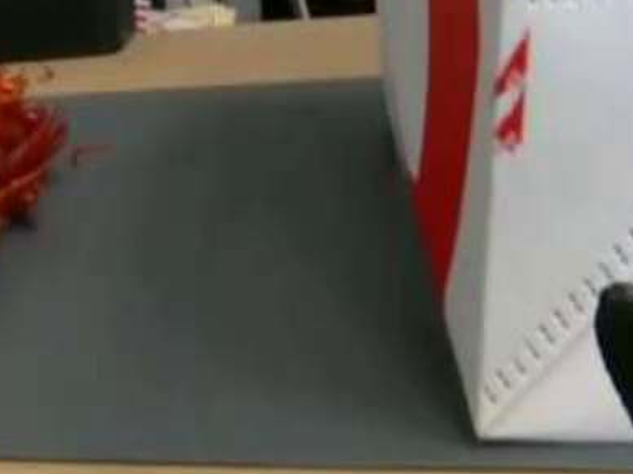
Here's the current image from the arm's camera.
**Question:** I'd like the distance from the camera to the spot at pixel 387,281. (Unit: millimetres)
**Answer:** It's 327 mm away.

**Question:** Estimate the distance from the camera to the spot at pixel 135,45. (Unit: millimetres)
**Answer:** Somewhere near 770 mm.

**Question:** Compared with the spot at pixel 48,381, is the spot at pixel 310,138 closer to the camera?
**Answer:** no

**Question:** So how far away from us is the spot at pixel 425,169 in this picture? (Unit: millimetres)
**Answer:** It's 280 mm away.

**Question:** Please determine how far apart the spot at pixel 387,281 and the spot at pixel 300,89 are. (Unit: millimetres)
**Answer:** Roughly 280 mm.

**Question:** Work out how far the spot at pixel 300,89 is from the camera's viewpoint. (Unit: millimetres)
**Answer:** Approximately 588 mm.

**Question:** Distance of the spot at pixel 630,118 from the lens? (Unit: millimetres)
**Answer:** Close to 210 mm.

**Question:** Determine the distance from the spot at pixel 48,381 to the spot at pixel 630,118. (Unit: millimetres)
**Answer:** About 191 mm.

